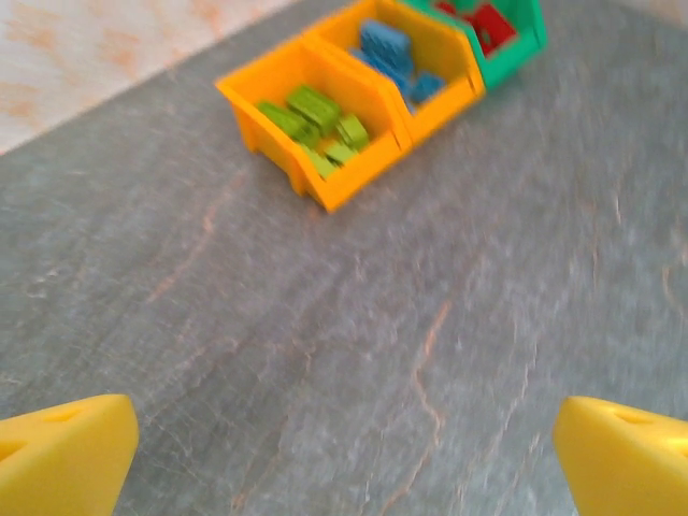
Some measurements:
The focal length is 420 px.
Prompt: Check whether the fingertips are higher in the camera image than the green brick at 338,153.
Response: no

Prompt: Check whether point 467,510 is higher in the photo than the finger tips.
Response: no

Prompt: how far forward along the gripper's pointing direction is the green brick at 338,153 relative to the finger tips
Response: 38.0 centimetres

